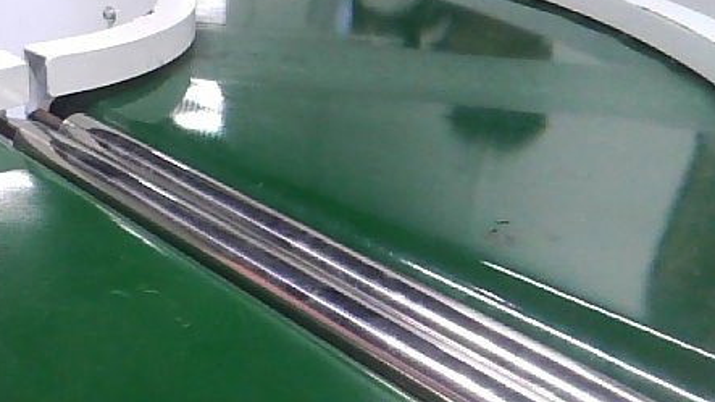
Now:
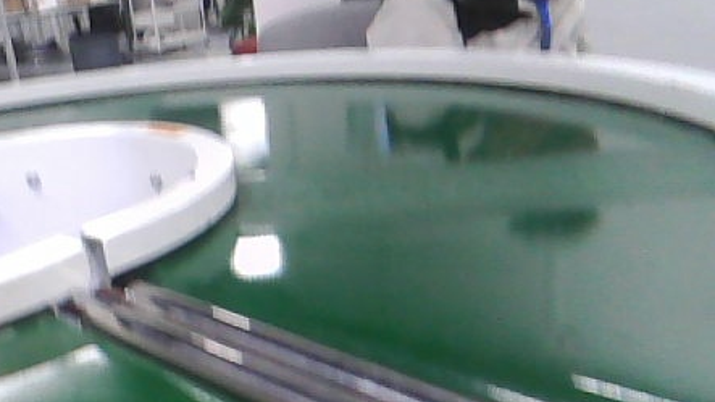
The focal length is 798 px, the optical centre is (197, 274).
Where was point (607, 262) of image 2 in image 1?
[548, 167]
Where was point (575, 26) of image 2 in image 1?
out of view
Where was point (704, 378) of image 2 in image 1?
[619, 285]
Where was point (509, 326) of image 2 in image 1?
[444, 212]
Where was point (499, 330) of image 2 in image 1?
[435, 214]
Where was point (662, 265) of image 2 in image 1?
[599, 178]
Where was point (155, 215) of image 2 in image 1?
[106, 44]
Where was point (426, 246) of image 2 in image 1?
[377, 124]
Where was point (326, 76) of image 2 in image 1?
out of view
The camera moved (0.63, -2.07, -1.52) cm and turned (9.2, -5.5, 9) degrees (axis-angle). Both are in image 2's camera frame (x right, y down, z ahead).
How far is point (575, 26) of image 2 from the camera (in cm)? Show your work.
Same point in image 1: out of view, so can't triangulate
Depth ≈ 150.3 cm
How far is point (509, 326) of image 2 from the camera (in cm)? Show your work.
Same point in image 1: (444, 212)
Lens distortion: small
Corrected for the turn = (444, 212) rotated by (-9.2, 5.5, -9) degrees = (526, 295)
Disparity in y = 295 − 326 = -31 px
Pixels from centre = 295 − 274 = 21 px
Depth = (focal length × move down − pixels from centre × move ahead) ÷ disparity = (798 × (-2.07) − 21 × (-1.52)) ÷ (-31) = (-1651.86 − (-31.92)) ÷ (-31) = -1619.94 ÷ (-31) = 52.3 cm
